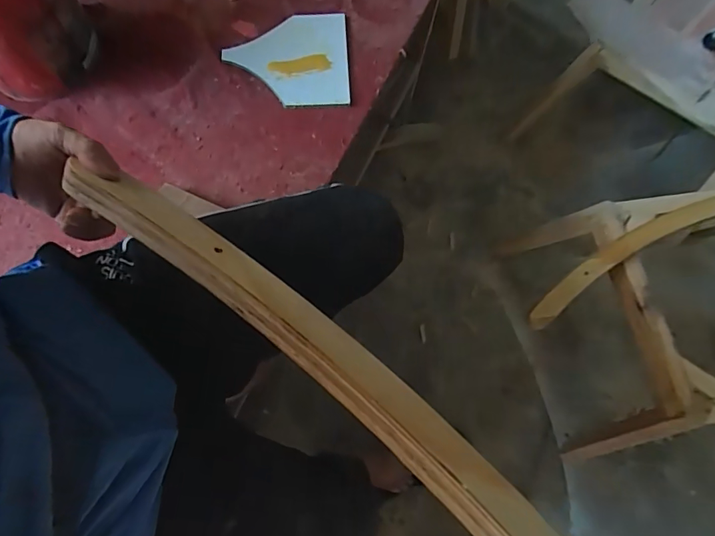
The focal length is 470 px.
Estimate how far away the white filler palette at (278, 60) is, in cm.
73.8
